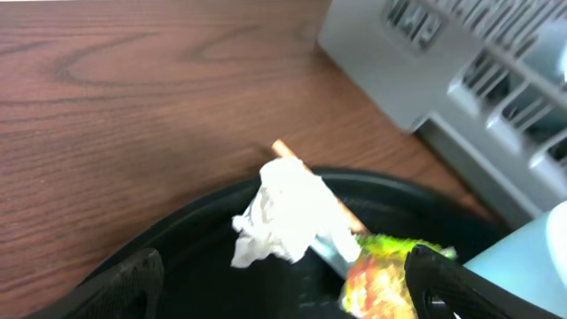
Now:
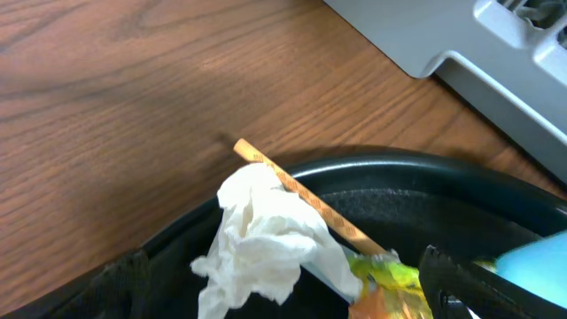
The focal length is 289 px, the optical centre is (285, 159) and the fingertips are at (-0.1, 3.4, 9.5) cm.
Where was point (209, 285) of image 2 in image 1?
[242, 237]
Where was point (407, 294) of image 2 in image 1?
[392, 260]
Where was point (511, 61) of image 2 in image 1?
[470, 125]
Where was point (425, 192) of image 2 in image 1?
[405, 210]
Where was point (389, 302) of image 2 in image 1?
[379, 264]
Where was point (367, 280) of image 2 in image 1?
[363, 250]
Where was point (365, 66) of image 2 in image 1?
[367, 117]
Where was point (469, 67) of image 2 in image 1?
[444, 126]
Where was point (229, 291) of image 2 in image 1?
[257, 244]
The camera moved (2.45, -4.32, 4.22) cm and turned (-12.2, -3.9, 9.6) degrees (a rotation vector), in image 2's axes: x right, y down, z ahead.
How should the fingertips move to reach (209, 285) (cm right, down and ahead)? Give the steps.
Match in image 1: (242, 237)
Lens distortion: small
With the camera's turn undone = (242, 237) rotated by (12.2, 3.9, -9.6) degrees = (271, 178)
Disparity in y = 178 - 285 = -107 px
Pixels from centre = 178 - 159 = 19 px
Depth = (focal length * move down - pixels from centre * move ahead) / disparity = (289 * (-4.32) - 19 * 4.22) / (-107) = (-1248.48 - 80.18) / (-107) = -1328.66 / (-107) = 12.4 cm
Right of the camera = (x - centre x) * depth / focal length = (209 - 285) * 12.4 / 289 = -3.3 cm
Down from the camera = (y - centre y) * depth / focal length = (285 - 159) * 12.4 / 289 = 5.4 cm
From the fingertips = (right, down, depth) - fingertips = (-3.3, 5.4, 12.4) - (-0.1, 3.4, 9.5) = (-3.2, 2.0, 2.9) cm
Would closing now pinch that exact spot? no
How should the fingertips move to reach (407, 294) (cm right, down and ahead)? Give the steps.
Match in image 1: (392, 260)
Lens distortion: small
With the camera's turn undone = (392, 260) rotated by (12.2, 3.9, -9.6) degrees = (420, 177)
Disparity in y = 177 - 294 = -117 px
Pixels from centre = 177 - 159 = 18 px
Depth = (focal length * move down - pixels from centre * move ahead) / disparity = (289 * (-4.32) - 18 * 4.22) / (-117) = (-1248.48 - 75.96) / (-117) = -1324.44 / (-117) = 11.3 cm
Right of the camera = (x - centre x) * depth / focal length = (407 - 285) * 11.3 / 289 = 4.8 cm
Down from the camera = (y - centre y) * depth / focal length = (294 - 159) * 11.3 / 289 = 5.3 cm
From the fingertips = (right, down, depth) - fingertips = (4.8, 5.3, 11.3) - (-0.1, 3.4, 9.5) = (4.9, 1.9, 1.8) cm
Would closing now pinch that exact spot? no
